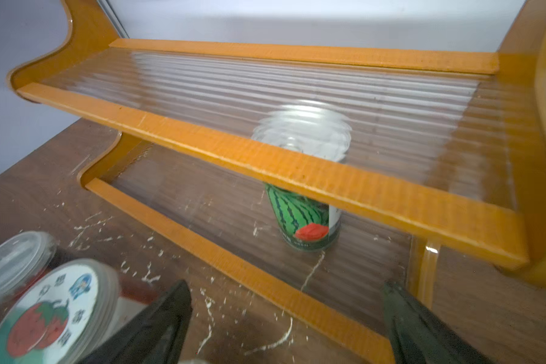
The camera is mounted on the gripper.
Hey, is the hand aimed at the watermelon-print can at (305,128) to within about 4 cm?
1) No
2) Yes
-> 1
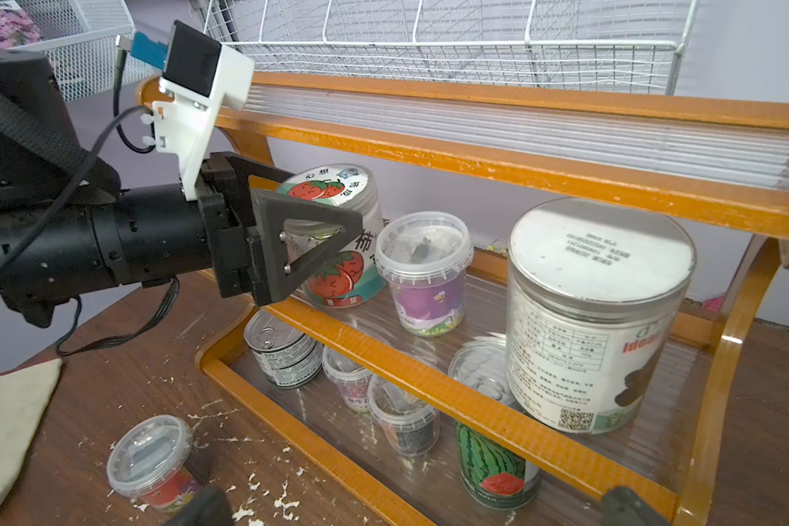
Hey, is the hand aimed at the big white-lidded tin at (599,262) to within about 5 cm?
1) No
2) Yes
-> 1
